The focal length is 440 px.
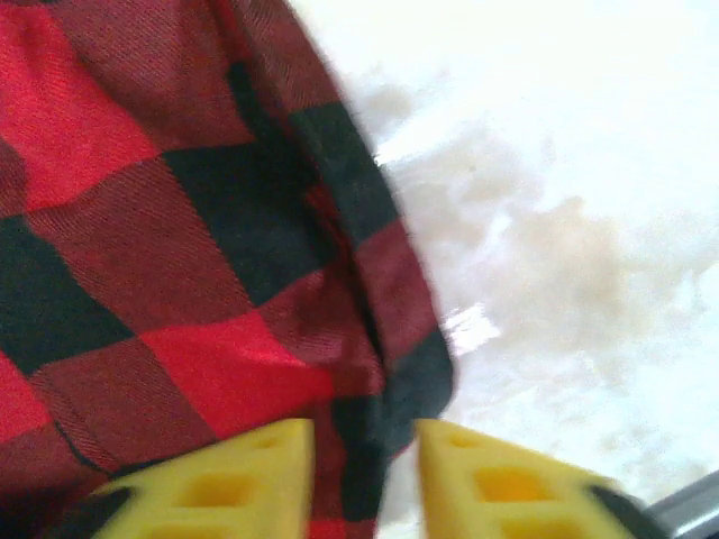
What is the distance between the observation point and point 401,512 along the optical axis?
172mm

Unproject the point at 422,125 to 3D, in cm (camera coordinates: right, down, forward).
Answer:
(2.1, -4.9, 14.4)

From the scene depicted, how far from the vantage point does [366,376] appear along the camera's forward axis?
0.155 metres

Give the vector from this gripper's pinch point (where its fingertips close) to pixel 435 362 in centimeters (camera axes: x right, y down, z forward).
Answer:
(2.7, -0.4, 6.6)

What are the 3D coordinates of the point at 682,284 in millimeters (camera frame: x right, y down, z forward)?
(120, 4, 162)

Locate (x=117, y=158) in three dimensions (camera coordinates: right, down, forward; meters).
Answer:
(-0.072, -0.034, 0.131)

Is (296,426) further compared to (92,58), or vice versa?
(92,58)

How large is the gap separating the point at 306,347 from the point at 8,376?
97 mm

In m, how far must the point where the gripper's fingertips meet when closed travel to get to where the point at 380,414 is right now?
0.066

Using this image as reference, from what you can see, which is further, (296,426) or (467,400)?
(467,400)

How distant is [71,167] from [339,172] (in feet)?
0.265

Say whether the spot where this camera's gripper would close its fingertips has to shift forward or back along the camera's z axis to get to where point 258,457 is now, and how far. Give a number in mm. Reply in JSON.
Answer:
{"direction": "back", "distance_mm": 20}

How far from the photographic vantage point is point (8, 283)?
5.32 inches

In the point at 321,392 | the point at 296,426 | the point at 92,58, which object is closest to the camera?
the point at 296,426

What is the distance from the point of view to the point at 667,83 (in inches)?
5.81

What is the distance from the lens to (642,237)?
158mm

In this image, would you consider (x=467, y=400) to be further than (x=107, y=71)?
Yes

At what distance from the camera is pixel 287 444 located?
0.254 ft

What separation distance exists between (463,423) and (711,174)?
0.126 m

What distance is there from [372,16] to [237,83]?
0.047 metres

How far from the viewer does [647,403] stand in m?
0.171

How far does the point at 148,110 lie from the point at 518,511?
0.140m

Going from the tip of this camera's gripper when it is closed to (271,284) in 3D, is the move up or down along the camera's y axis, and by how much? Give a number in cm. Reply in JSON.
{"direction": "up", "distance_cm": 3.2}

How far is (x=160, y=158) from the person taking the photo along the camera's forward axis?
0.135 meters

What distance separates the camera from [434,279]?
0.155 metres

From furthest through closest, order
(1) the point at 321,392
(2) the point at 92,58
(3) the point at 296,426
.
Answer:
(1) the point at 321,392 → (2) the point at 92,58 → (3) the point at 296,426
